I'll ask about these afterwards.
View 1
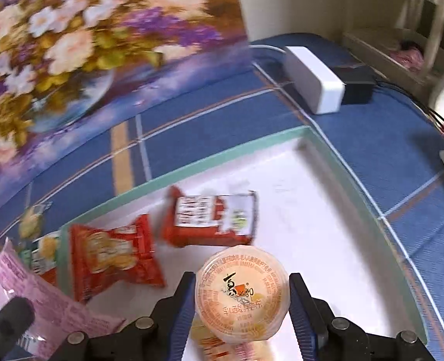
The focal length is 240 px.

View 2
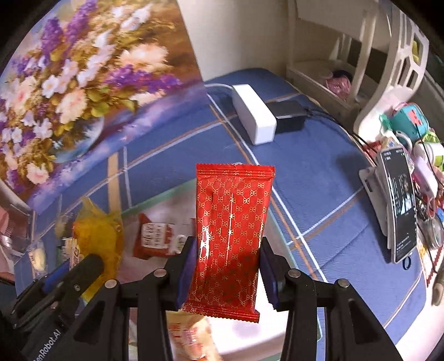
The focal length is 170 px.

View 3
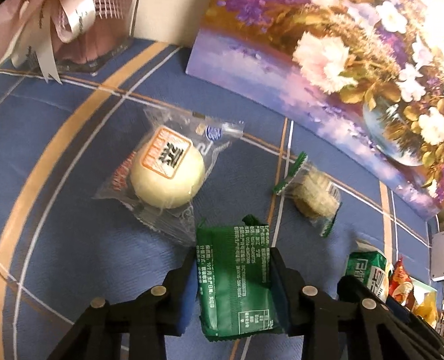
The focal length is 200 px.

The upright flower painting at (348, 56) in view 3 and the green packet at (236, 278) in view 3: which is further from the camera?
the upright flower painting

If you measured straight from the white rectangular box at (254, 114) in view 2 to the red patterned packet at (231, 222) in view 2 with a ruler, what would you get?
approximately 0.169 meters

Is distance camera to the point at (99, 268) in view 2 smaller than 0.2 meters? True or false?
true

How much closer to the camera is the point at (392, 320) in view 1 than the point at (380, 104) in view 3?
0.061 meters

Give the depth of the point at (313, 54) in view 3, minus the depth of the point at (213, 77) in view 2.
-0.176 meters

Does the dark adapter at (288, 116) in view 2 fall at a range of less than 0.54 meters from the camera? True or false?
true

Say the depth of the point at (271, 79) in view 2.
approximately 0.333 meters

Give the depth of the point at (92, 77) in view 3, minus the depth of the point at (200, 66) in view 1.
-0.120 meters

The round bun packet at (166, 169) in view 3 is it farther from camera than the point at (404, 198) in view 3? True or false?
false

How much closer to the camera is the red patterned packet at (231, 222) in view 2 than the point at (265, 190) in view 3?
0.083 meters

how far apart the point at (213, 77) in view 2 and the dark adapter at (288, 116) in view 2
approximately 0.264 meters

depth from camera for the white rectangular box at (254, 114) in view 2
approximately 0.214 meters

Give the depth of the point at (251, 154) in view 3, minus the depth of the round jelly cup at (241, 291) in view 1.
0.110 meters

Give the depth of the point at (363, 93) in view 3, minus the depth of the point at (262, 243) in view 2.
0.088 meters

